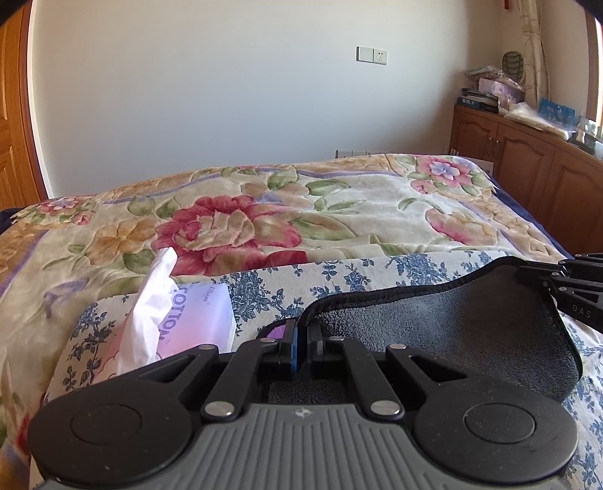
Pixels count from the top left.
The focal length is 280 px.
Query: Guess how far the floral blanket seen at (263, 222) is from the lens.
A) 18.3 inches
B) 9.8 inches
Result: A
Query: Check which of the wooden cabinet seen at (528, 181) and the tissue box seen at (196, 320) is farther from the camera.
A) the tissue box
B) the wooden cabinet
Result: B
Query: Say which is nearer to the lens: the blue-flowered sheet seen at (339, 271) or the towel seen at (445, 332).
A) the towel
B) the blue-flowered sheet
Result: A
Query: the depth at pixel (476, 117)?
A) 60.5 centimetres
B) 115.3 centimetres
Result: B
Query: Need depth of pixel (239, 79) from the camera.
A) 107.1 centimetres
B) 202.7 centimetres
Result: A
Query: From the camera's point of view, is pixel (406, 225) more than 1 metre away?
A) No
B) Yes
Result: A
